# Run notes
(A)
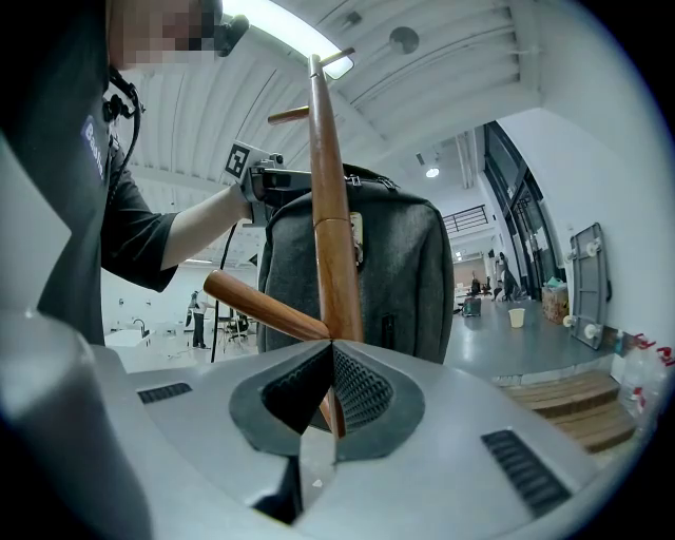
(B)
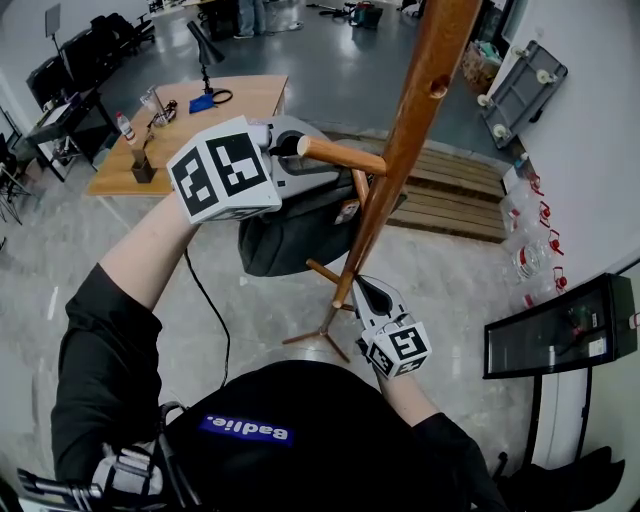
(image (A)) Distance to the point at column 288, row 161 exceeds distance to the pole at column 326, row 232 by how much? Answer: 66.4 inches
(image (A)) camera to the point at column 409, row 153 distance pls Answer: 61.6 inches
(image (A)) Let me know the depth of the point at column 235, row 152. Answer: 8.6 inches
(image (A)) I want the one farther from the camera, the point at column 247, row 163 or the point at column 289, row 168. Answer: the point at column 289, row 168
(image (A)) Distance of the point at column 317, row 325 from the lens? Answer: 4.6 inches
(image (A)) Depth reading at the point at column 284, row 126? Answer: 52.0 inches
